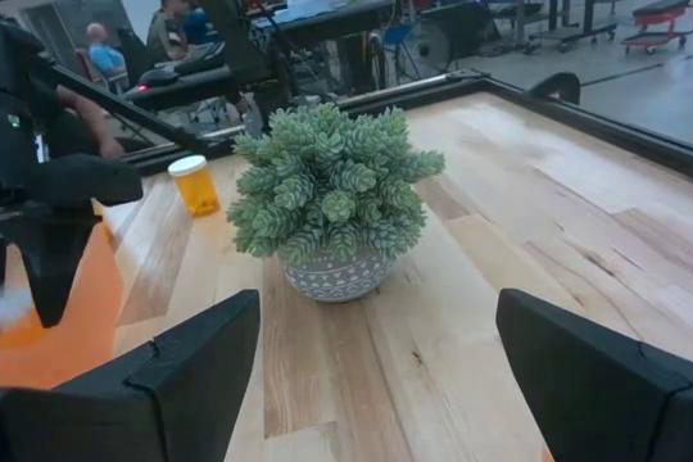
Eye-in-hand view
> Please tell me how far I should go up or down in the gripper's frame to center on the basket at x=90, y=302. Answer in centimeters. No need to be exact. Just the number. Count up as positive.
-12
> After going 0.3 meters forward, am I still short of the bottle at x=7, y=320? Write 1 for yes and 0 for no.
0
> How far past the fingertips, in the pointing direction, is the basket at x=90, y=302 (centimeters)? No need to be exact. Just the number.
21
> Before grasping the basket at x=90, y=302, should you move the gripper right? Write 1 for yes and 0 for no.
0
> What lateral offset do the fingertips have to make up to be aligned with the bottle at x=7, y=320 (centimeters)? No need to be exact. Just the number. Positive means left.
23
